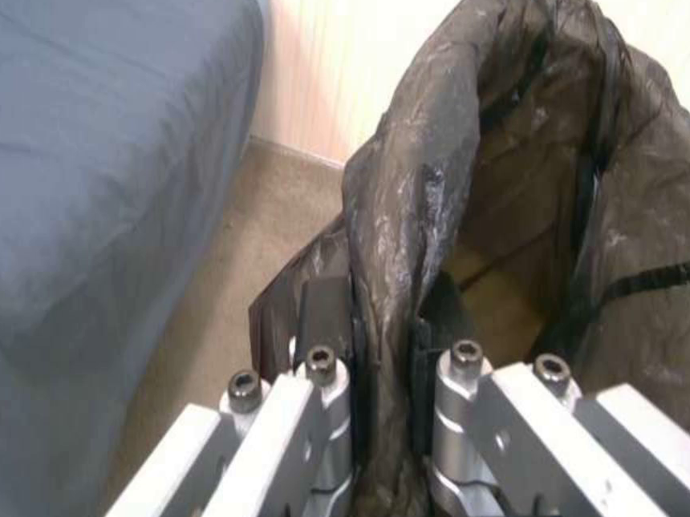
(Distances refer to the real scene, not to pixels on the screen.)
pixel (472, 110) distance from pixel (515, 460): 8.4 cm
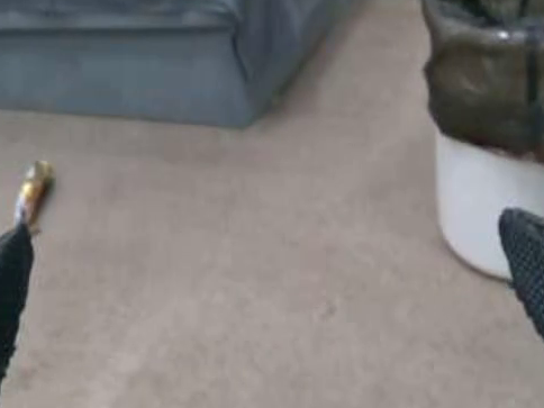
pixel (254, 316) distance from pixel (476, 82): 36.0 cm
